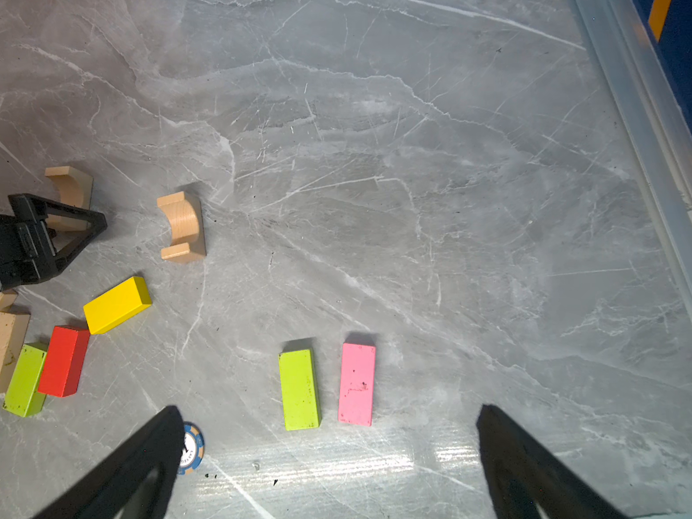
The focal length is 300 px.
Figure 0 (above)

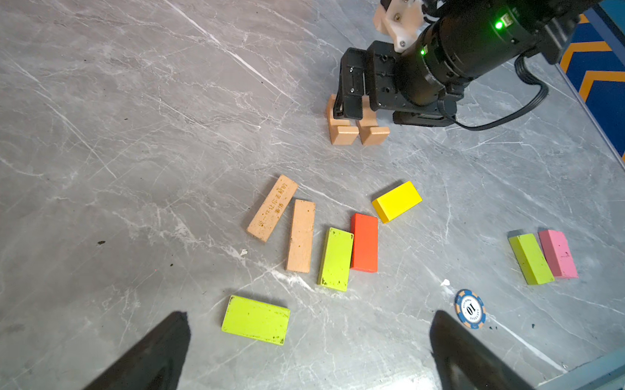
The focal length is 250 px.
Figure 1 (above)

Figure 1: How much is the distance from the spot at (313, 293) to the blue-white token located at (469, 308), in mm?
Around 193 mm, point to point.
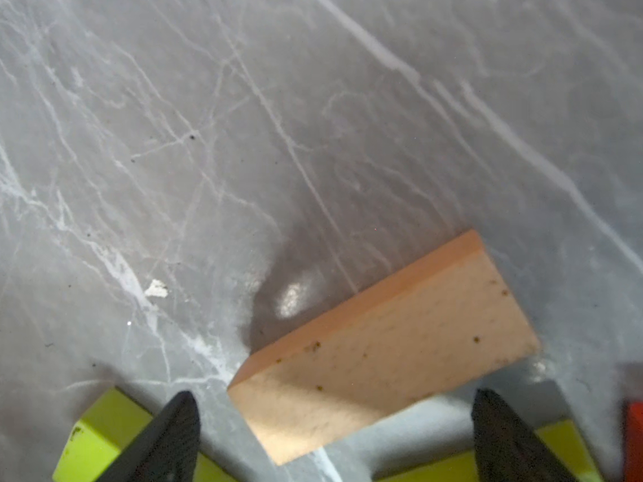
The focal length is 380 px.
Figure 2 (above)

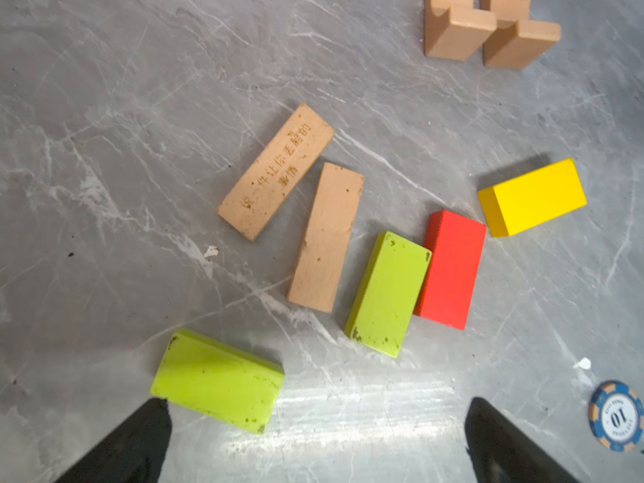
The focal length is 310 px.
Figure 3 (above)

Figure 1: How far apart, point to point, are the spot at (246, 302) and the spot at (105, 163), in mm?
About 211 mm, straight-line.
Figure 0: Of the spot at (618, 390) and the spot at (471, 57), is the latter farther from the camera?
yep
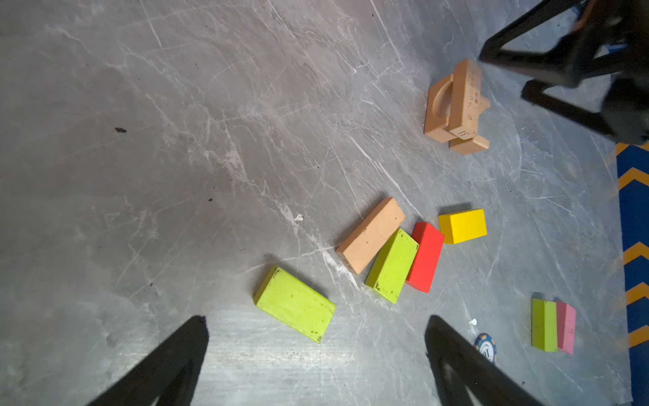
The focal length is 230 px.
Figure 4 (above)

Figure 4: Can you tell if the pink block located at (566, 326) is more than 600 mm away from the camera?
nope
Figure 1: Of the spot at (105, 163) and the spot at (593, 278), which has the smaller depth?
The spot at (105, 163) is closer to the camera.
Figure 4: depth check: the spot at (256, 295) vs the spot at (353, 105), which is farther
The spot at (353, 105) is more distant.
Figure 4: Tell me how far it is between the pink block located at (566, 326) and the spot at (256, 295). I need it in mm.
I'd say 441 mm.
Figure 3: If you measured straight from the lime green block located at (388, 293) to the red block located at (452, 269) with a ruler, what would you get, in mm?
~41 mm
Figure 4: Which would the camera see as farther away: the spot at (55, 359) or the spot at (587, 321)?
My answer is the spot at (587, 321).
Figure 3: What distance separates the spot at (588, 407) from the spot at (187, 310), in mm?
I'd say 260 mm.
